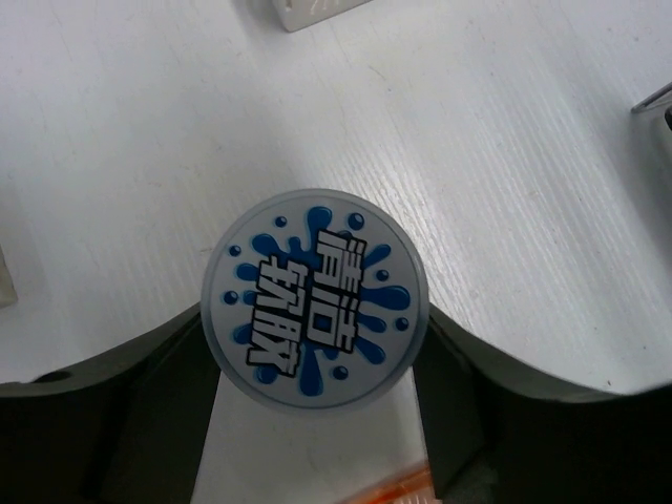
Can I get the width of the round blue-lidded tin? 61 millimetres, roughly.
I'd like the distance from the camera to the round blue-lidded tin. It's 111 millimetres away.
